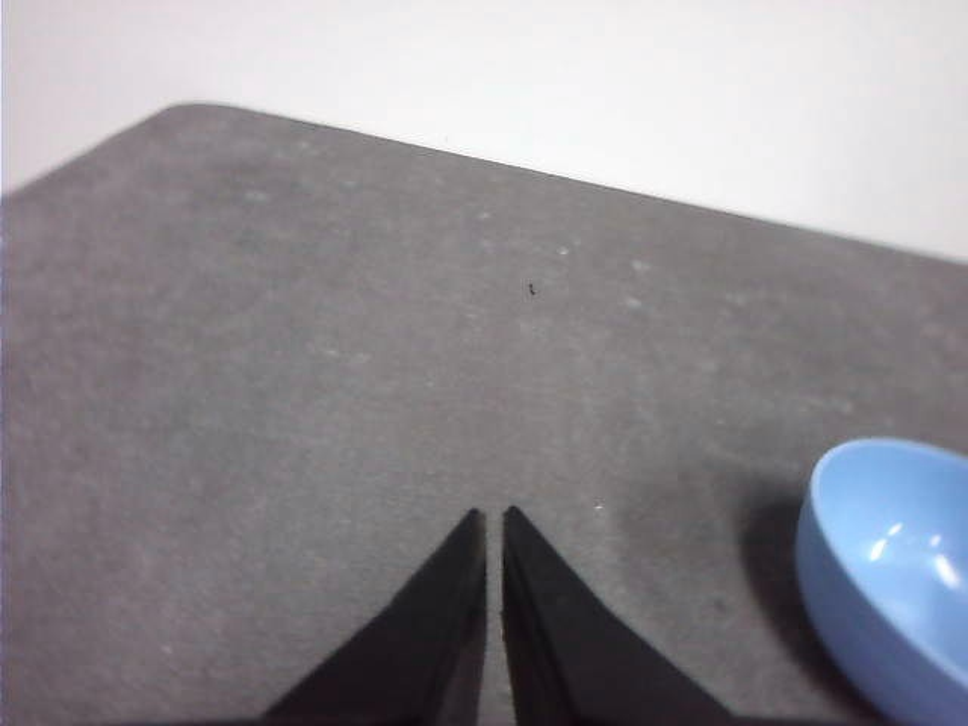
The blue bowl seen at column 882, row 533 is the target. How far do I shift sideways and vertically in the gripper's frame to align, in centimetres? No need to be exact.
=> Move 17 centimetres right and 10 centimetres down.
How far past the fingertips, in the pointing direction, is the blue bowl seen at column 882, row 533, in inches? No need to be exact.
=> Close to 6 inches.
